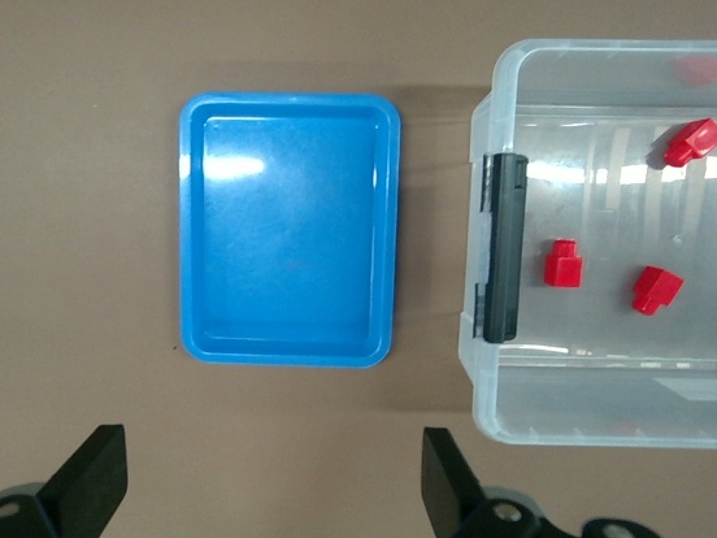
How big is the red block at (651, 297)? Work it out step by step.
Physical size ≈ 5.9 cm
Opposite edges: (643, 313), (666, 270)
Size in pixels = √((666 - 643)² + (313 - 270)²) = 49 px
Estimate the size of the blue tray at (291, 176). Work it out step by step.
Physical size ≈ 33.1 cm
Opposite edges: (283, 364), (291, 95)
Size in pixels = √((291 - 283)² + (364 - 95)²) = 269 px
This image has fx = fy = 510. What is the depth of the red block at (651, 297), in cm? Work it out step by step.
Distance = focal length × physical size / size in pixels = 510 × 5.9 / 49 = 61.4 cm
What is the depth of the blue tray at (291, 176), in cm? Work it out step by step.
Distance = focal length × physical size / size in pixels = 510 × 33.1 / 269 = 62.8 cm
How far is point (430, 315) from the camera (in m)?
0.654
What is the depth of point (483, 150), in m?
0.549
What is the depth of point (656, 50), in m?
0.429
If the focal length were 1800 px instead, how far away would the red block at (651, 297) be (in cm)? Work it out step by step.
Distance = focal length × physical size / size in pixels = 1800 × 5.9 / 49 = 216.7 cm
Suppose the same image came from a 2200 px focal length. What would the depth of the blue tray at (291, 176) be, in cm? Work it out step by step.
Distance = focal length × physical size / size in pixels = 2200 × 33.1 / 269 = 270.7 cm
